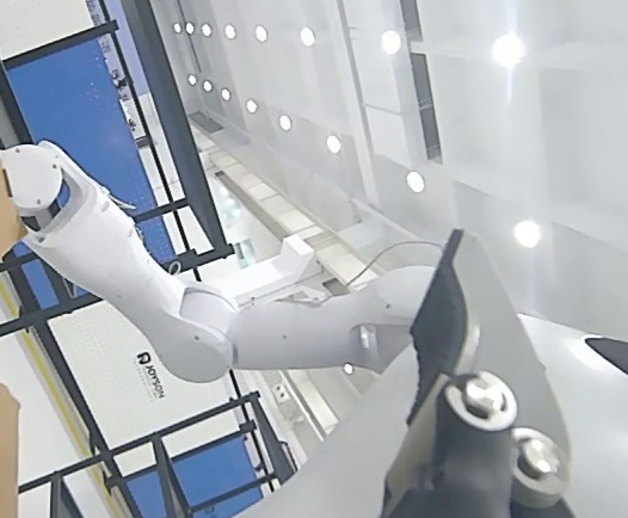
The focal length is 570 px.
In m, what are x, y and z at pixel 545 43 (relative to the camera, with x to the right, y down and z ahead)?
(1.889, -1.785, 5.107)

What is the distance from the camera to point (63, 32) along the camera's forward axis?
8.774ft

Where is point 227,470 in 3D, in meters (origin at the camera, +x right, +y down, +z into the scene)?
(-0.543, 1.343, 3.698)

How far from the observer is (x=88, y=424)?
3500mm

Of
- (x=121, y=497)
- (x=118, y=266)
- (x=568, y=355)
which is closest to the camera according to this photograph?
(x=568, y=355)

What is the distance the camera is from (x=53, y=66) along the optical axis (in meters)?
2.695

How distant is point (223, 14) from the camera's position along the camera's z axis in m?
7.555

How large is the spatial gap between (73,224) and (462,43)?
5648mm

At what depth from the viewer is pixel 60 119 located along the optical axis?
9.245ft

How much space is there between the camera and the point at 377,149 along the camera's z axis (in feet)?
22.916

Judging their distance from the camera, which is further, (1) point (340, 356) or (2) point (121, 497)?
(2) point (121, 497)

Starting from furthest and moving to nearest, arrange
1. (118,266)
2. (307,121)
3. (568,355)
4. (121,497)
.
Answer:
(307,121)
(121,497)
(118,266)
(568,355)

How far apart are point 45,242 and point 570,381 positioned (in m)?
0.519

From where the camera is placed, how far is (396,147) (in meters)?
6.832

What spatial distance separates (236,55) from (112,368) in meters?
5.532

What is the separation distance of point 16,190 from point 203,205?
0.628 meters

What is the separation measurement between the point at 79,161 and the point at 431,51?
4.092 m

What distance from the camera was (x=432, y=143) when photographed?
20.917 feet

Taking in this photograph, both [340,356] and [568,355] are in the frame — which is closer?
[568,355]

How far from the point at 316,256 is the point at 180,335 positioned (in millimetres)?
6522

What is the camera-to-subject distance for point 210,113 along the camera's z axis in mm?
7909

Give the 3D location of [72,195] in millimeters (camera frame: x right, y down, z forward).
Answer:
(-280, -73, 631)
